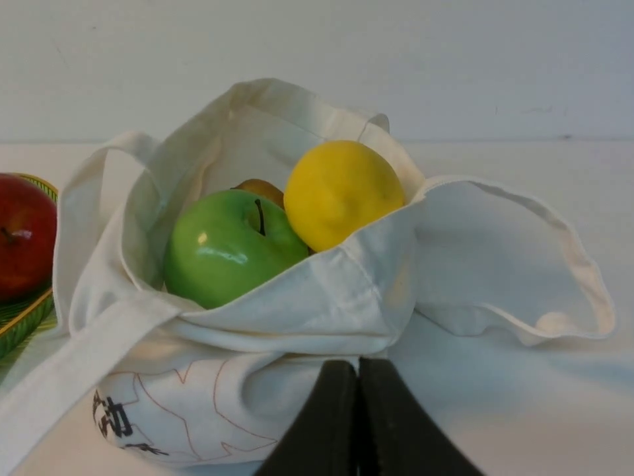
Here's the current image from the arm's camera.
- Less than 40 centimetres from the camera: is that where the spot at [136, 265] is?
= Yes
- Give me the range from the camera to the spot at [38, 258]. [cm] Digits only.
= 37.2
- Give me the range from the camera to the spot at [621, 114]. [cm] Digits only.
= 54.6
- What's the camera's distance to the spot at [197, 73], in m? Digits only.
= 0.546
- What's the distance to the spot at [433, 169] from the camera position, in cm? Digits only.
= 52.8
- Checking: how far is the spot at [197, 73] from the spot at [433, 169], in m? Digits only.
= 0.228
